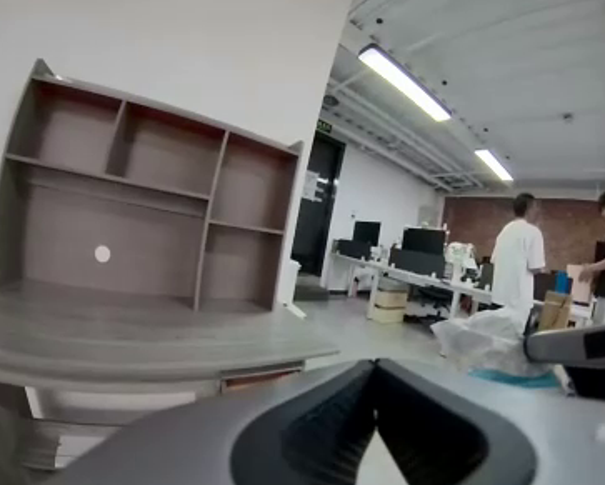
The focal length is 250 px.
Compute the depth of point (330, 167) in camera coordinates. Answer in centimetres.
398
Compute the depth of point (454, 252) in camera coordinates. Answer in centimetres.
294
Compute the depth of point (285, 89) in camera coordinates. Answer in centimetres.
92
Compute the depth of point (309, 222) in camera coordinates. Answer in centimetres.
395
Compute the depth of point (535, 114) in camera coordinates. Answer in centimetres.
188
